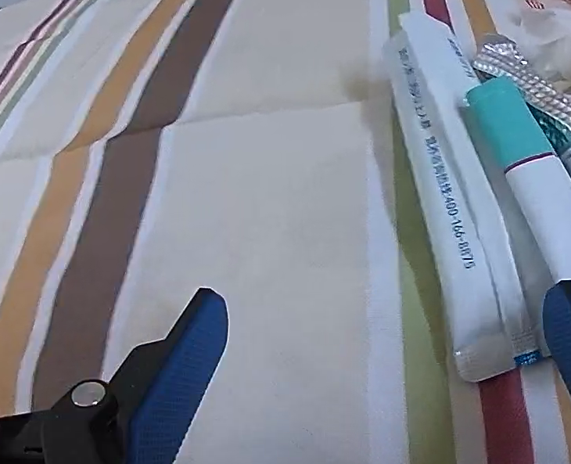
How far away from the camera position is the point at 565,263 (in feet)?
0.357

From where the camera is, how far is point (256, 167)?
0.595 feet

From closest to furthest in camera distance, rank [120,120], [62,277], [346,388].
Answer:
[346,388]
[62,277]
[120,120]

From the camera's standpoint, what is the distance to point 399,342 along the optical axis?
0.131 metres

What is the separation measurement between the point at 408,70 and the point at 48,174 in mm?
171

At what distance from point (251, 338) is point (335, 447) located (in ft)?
0.135

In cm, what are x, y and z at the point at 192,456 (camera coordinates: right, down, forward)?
(-2.9, 6.4, 12.6)

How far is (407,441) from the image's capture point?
11.4 centimetres

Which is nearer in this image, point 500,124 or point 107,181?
point 500,124

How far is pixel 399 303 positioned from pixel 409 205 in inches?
1.44

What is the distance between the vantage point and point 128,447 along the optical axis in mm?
73

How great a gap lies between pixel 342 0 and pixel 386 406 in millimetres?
217

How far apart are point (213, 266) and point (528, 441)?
4.35 inches

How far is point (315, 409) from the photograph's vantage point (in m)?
0.126

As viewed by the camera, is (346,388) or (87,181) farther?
(87,181)

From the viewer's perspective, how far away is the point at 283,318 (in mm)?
144

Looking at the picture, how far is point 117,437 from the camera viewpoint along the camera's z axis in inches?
2.96

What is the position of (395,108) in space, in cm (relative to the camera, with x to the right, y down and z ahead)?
(4.3, -4.9, 18.3)

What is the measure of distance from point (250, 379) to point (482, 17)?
0.201 meters

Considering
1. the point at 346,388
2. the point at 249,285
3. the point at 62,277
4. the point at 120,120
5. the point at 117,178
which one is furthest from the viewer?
the point at 120,120

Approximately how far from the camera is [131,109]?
228 mm

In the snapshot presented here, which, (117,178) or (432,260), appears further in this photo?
(117,178)

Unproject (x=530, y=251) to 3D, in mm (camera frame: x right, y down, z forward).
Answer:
(65, 7, 116)
